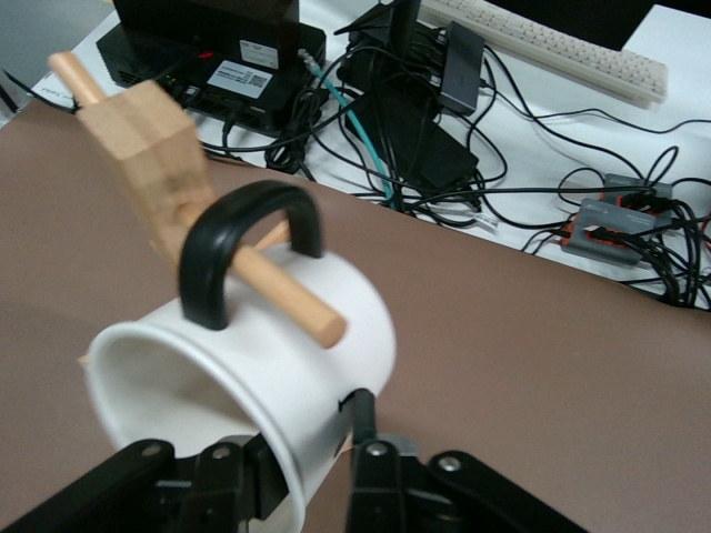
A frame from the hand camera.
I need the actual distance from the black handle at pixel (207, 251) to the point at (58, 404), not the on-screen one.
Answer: 389 mm
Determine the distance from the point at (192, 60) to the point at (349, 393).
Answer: 576 mm
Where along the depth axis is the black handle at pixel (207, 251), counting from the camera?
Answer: 121 mm
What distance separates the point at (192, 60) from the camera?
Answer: 575 mm
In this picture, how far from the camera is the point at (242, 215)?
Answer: 127 mm
